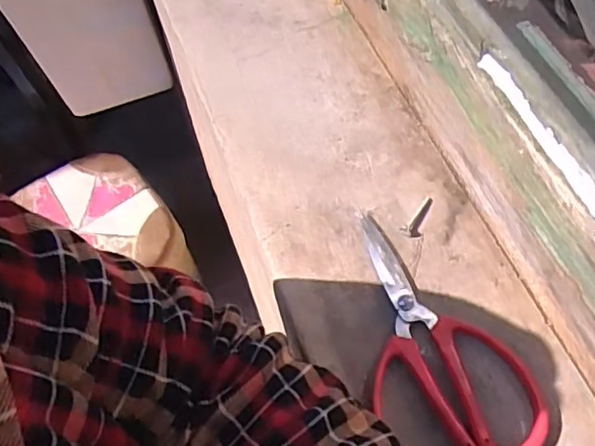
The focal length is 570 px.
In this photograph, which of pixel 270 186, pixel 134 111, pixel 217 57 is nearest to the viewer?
pixel 270 186

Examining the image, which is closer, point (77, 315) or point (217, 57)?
point (77, 315)

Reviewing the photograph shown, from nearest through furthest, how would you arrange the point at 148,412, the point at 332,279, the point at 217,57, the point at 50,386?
the point at 50,386, the point at 148,412, the point at 332,279, the point at 217,57

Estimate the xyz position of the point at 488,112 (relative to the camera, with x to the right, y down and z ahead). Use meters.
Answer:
(0.099, -0.057, 0.291)

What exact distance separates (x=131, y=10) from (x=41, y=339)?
0.99 meters

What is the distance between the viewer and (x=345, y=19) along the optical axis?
424 mm

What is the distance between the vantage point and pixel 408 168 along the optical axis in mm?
352

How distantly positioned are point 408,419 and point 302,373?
0.212 feet

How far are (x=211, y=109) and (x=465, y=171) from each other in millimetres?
172

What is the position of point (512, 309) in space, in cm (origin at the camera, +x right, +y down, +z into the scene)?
(11.5, 4.6, 30.3)

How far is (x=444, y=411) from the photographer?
277 mm

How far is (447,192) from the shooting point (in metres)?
0.34

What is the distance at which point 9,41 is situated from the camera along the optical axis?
1.59 meters

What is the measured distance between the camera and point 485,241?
325mm

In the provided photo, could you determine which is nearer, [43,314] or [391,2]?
[43,314]

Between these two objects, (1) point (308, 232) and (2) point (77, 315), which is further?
(1) point (308, 232)

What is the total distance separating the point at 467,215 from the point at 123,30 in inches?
37.93

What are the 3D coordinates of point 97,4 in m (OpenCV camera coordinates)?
(-0.367, -0.401, 1.054)

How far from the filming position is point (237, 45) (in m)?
0.42

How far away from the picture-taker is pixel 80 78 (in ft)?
3.97

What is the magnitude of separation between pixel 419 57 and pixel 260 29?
136 millimetres

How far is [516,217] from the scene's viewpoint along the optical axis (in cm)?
30.1

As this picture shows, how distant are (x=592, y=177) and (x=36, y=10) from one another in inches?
43.12
